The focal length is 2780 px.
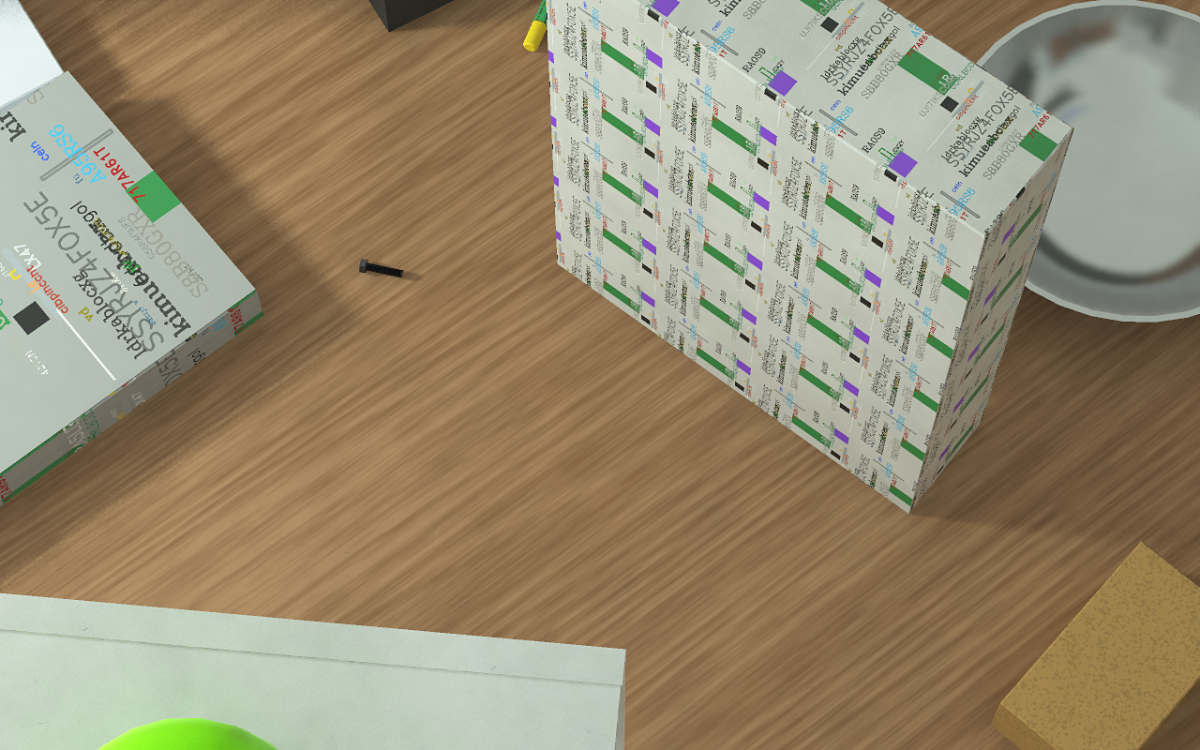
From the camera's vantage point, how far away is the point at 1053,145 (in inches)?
39.61

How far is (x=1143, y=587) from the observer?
119.9 cm

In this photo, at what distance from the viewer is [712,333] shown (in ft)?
4.057

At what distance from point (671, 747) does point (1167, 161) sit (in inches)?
14.58

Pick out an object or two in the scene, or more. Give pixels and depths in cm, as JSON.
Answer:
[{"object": "bolt", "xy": [379, 269], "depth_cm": 129.3}]

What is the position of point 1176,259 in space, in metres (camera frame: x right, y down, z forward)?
(0.268, -0.054, 1.294)

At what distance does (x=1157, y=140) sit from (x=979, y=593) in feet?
0.805

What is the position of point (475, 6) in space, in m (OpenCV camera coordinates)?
(-0.061, -0.180, 1.355)

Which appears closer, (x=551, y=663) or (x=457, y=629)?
(x=551, y=663)

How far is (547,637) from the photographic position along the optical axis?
1.226m

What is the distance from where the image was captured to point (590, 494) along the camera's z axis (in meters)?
1.253

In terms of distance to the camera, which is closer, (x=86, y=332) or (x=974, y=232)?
(x=974, y=232)

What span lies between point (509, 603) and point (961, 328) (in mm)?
271

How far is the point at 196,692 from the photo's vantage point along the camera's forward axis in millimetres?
882

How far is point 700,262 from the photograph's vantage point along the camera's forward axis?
3.878ft

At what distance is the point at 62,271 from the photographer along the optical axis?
4.162 feet

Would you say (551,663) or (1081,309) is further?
(1081,309)

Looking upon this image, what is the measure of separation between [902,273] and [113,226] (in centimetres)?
40.4
